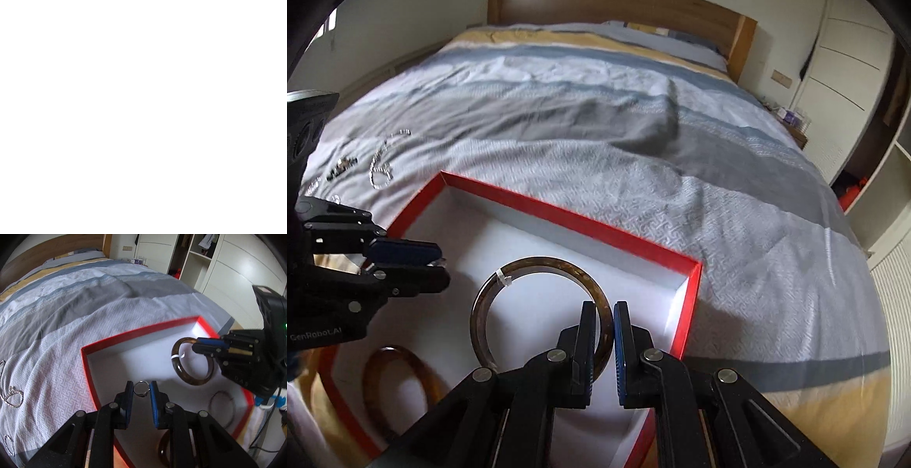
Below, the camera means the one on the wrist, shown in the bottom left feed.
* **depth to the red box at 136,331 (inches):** 5.3
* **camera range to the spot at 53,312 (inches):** 7.2
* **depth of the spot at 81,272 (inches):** 15.5
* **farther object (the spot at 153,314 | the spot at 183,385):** spot at 153,314
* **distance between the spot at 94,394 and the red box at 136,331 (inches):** 3.5
